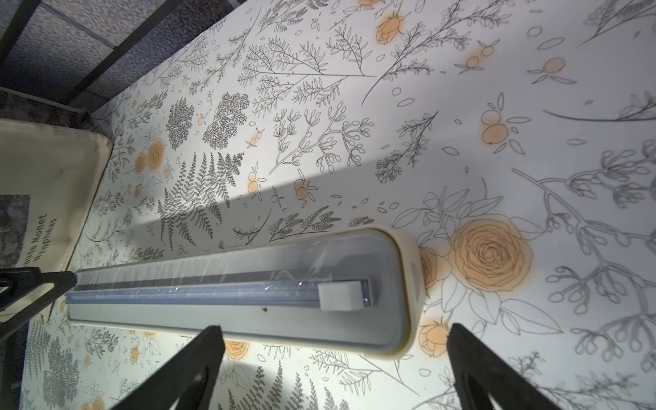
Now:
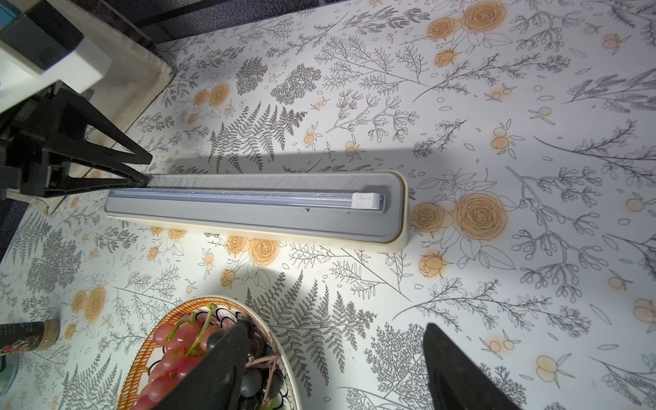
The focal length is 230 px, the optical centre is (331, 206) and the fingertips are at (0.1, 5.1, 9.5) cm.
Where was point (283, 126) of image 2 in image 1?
[223, 177]
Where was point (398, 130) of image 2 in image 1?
[352, 149]
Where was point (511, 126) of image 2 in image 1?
[505, 104]
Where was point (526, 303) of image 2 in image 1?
[594, 387]
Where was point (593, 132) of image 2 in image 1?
[645, 78]
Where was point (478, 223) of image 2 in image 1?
[489, 266]
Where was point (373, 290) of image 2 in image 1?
[367, 382]
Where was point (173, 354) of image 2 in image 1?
out of view
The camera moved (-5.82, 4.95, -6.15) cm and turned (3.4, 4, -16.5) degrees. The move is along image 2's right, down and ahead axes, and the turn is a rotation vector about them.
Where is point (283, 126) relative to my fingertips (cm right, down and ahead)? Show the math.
Same point in image 1: (223, 177)
Lens distortion: small
Corrected for the turn = (223, 177) rotated by (-3.4, -4, 16.5) degrees = (215, 157)
Parallax in x = 215 - 283 = -68 px
Pixels from centre = 215 - 331 = -116 px
Depth = (focal length × move right - pixels from centre × move ahead) / parallax = (230 × (-5.82) - (-116) × (-6.15)) / (-68) = (-1338.6 - 713.4) / (-68) = -2052 / (-68) = 30.2 cm
Right of the camera ≈ -6.3 cm
Down from the camera ≈ -9.8 cm
Offset = (right, down, depth) - fingertips = (-6.3, -9.8, 30.2) - (0.1, 5.1, 9.5) = (-6.4, -14.9, 20.7) cm
Between the fingers? no
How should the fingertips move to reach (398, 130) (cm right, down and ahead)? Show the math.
Same point in image 1: (352, 149)
Lens distortion: small
Corrected for the turn = (352, 149) rotated by (-3.4, -4, 16.5) degrees = (349, 169)
Parallax in x = 349 - 398 = -49 px
Pixels from centre = 349 - 331 = 18 px
Depth = (focal length × move right - pixels from centre × move ahead) / parallax = (230 × (-5.82) - 18 × (-6.15)) / (-49) = (-1338.6 - (-110.7)) / (-49) = -1227.9 / (-49) = 25.1 cm
Right of the camera ≈ 7.4 cm
Down from the camera ≈ -7.8 cm
Offset = (right, down, depth) - fingertips = (7.4, -7.8, 25.1) - (0.1, 5.1, 9.5) = (7.3, -12.9, 15.6) cm
Between the fingers? no
